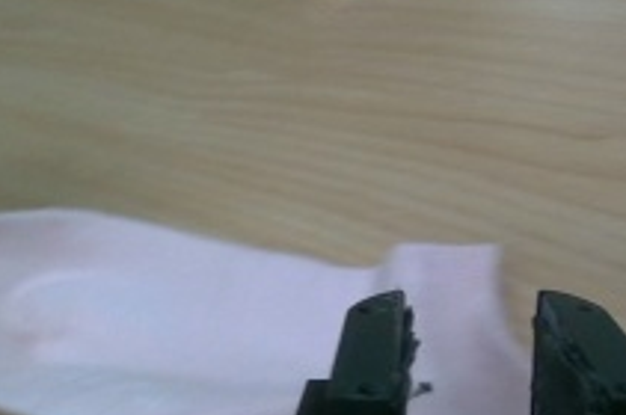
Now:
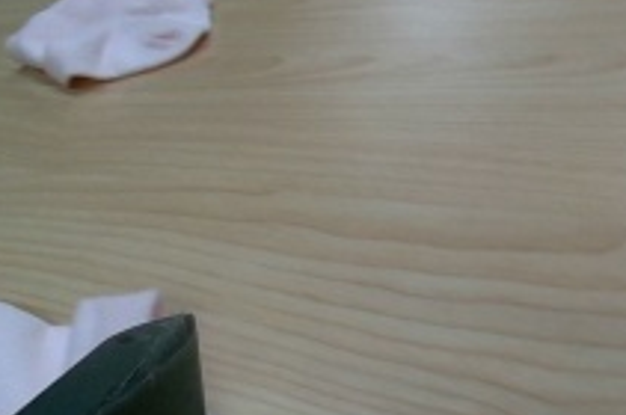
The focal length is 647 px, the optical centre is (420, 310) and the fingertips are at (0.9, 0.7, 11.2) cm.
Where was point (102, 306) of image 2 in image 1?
[429, 256]
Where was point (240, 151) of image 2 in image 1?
[544, 79]
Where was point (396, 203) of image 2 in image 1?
out of view
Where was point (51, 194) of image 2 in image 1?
[305, 107]
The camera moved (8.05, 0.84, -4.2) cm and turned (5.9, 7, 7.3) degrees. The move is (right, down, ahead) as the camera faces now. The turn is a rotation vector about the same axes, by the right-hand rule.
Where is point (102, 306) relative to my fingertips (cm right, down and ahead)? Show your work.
Match in image 1: (429, 256)
Lens distortion: small
Without the rotation = (429, 256) rotated by (-5.9, -7, -7.3) degrees = (347, 327)
Shift in x = 347 − 102 = 245 px
Pixels from centre = 347 − 420 = -73 px
Depth = (focal length × move right − pixels from centre × move ahead) ÷ shift = (647 × 8.05 − (-73) × (-4.2)) ÷ 245 = (5208.35 − 306.6) ÷ 245 = 4901.75 ÷ 245 = 20.0 cm
Right of the camera = (x − centre x) × depth ÷ focal length = (102 − 420) × 20.0 ÷ 647 = -9.8 cm
Down from the camera = (y − centre y) × depth ÷ focal length = (306 − 310) × 20.0 ÷ 647 = -0.1 cm
From the fingertips = (right, down, depth) − fingertips = (-9.8, -0.1, 20.0) − (0.9, 0.7, 11.2) = (-10.7, -0.8, 8.8) cm
Between the fingers? no
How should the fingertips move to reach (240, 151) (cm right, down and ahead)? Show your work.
Match in image 1: (544, 79)
Lens distortion: small
Without the rotation = (544, 79) rotated by (-5.9, -7, -7.3) degrees = (436, 146)
Shift in x = 436 − 240 = 196 px
Pixels from centre = 436 − 420 = 16 px
Depth = (focal length × move right − pixels from centre × move ahead) ÷ shift = (647 × 8.05 − 16 × (-4.2)) ÷ 196 = (5208.35 − (-67.2)) ÷ 196 = 5275.55 ÷ 196 = 26.9 cm
Right of the camera = (x − centre x) × depth ÷ focal length = (240 − 420) × 26.9 ÷ 647 = -7.5 cm
Down from the camera = (y − centre y) × depth ÷ focal length = (151 − 310) × 26.9 ÷ 647 = -6.6 cm
From the fingertips = (right, down, depth) − fingertips = (-7.5, -6.6, 26.9) − (0.9, 0.7, 11.2) = (-8.4, -7.3, 15.7) cm
Between the fingers? no
